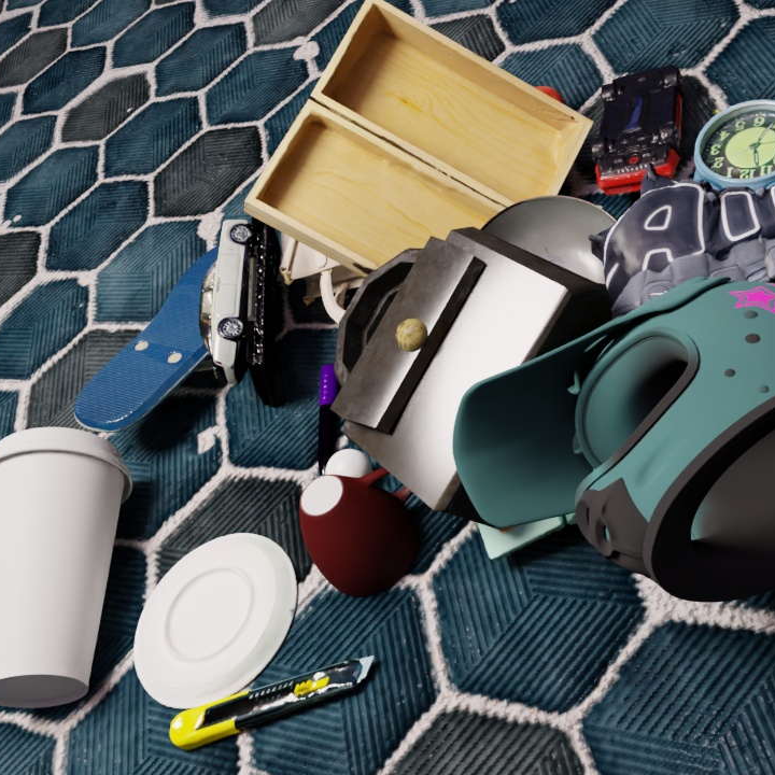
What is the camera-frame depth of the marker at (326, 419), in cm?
91.9
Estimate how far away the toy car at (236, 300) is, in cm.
96.7
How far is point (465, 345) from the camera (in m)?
0.707
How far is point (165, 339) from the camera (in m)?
0.999
